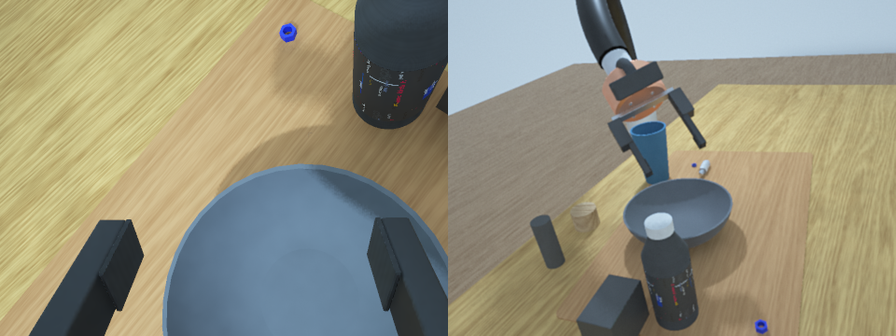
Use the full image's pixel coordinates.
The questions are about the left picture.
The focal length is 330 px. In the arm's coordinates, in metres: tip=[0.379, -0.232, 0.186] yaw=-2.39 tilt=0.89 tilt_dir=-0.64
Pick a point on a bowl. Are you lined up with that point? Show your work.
Bowl: at (291, 259)
Going straight down, the gripper lands at: (306, 246)
Gap right in the image ≈ -0.010 m
Gap up in the image ≈ -0.008 m
Image right, in the arm's axes = (cos(yaw), sin(yaw)) = (cos(-2.39), sin(-2.39)) = (-0.731, -0.683)
Image up, in the arm's axes = (-sin(yaw), cos(yaw)) = (0.683, -0.731)
Move = gap right · image right + gap up · image up = -0.010 · (-0.731, -0.683) + (-0.008) · (0.683, -0.731) = (0.002, 0.013) m
Goal = tip + move = (0.379, -0.232) + (0.002, 0.013) = (0.381, -0.219) m
Length of the move = √(0.002² + 0.013²) = 0.013 m
Lined up (within 0.02 m)? 0.013 < 0.02, so yes
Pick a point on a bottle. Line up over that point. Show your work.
Bottle: at (402, 55)
Going straight down, the gripper lands at: (306, 246)
Gap right in the image ≈ 0.060 m
Gap up in the image ≈ 0.086 m
Image right, in the arm's axes = (cos(yaw), sin(yaw)) = (cos(-2.39), sin(-2.39)) = (-0.731, -0.683)
Image up, in the arm's axes = (-sin(yaw), cos(yaw)) = (0.683, -0.731)
Move = gap right · image right + gap up · image up = 0.060 · (-0.731, -0.683) + 0.086 · (0.683, -0.731) = (0.015, -0.104) m
Goal = tip + move = (0.379, -0.232) + (0.015, -0.104) = (0.394, -0.336) m
Length of the move = √(0.015² + (-0.104)²) = 0.105 m
Lined up to begin with (within 0.02 m)? 0.105 ≥ 0.02, so no
